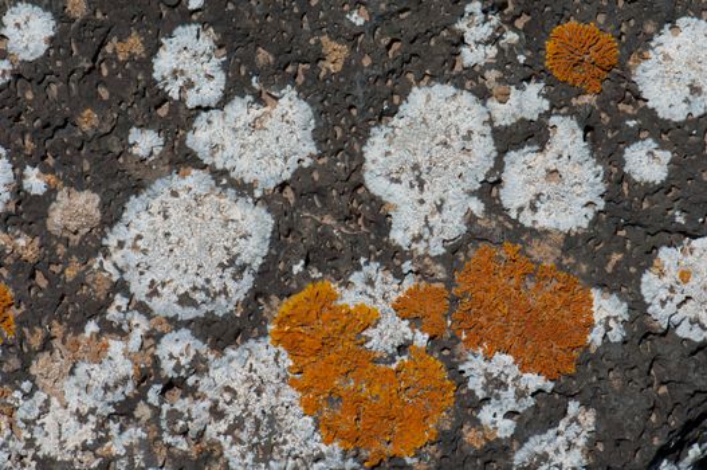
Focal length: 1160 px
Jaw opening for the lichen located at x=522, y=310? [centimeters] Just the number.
2.7
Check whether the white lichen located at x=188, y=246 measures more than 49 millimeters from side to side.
no
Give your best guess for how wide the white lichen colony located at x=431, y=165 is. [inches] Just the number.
0.9
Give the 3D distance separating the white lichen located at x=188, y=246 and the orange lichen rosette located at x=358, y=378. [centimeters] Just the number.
4.0
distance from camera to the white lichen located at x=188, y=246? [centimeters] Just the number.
21.6
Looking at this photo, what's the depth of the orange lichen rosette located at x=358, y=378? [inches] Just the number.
8.5
